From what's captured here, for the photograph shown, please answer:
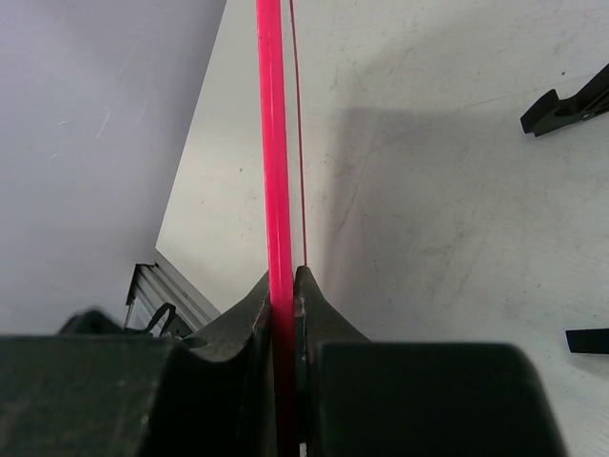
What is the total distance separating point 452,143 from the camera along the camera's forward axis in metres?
0.318

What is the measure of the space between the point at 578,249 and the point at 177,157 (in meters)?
0.743

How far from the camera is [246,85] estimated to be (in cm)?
60.8

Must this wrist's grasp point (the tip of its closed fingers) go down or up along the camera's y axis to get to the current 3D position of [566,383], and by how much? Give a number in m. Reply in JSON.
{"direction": "down", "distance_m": 0.077}

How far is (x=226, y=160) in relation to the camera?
61.3 centimetres

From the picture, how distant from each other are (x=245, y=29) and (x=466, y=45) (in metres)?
0.453

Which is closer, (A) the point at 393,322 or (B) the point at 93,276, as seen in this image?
(A) the point at 393,322

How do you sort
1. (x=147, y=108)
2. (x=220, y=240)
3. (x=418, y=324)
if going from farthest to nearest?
(x=147, y=108) > (x=220, y=240) > (x=418, y=324)

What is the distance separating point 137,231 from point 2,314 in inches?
10.88

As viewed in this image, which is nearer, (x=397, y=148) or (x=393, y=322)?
(x=393, y=322)

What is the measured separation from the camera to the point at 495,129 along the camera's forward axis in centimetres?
29.2

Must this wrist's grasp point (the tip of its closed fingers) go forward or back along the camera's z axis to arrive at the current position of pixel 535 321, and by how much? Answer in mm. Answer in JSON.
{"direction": "forward", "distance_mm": 99}

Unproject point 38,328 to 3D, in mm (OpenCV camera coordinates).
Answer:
(-522, 186, 722)

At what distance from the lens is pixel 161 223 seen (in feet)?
2.695

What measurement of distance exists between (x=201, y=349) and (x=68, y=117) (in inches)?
29.64

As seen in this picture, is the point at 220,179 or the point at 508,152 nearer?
the point at 508,152

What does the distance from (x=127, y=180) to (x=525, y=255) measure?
72.3 centimetres

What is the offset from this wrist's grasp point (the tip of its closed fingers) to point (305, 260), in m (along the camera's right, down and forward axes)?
(0.008, 0.014, 0.279)

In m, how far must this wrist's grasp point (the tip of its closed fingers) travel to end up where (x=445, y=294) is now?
0.194

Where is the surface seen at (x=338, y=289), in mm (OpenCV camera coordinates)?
(34, 57, 384)

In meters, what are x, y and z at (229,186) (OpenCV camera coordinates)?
(-0.119, -0.076, 0.592)

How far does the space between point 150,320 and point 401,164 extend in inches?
21.27

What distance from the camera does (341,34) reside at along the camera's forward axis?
0.453 m

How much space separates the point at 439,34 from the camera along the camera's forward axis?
1.139 feet

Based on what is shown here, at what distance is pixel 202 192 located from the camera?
2.172 feet

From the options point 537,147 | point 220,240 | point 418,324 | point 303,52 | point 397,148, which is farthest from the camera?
point 220,240

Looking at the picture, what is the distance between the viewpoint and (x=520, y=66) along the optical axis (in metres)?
0.287
